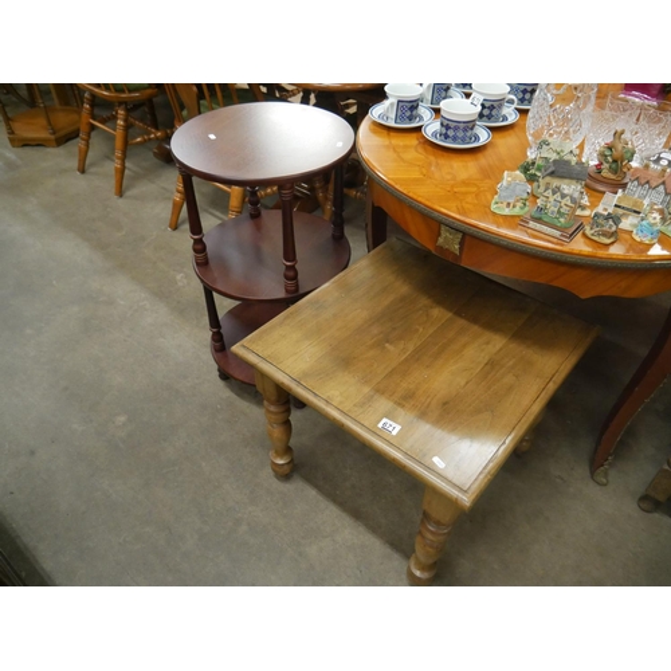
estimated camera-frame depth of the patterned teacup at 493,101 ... 1.59 m
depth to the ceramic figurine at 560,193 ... 1.29 m
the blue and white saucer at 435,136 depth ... 1.55 m
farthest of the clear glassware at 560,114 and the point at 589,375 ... the point at 589,375
